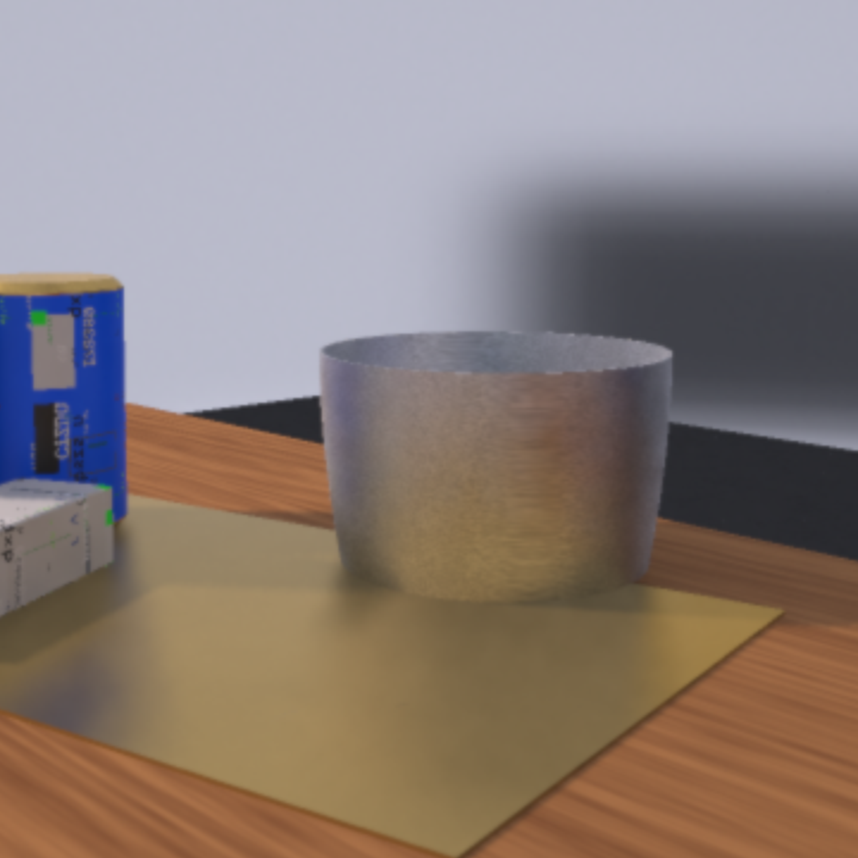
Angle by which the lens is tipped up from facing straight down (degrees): 80
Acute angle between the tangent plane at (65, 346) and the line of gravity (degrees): 0
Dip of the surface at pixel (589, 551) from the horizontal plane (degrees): 82
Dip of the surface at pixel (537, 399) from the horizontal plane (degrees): 89
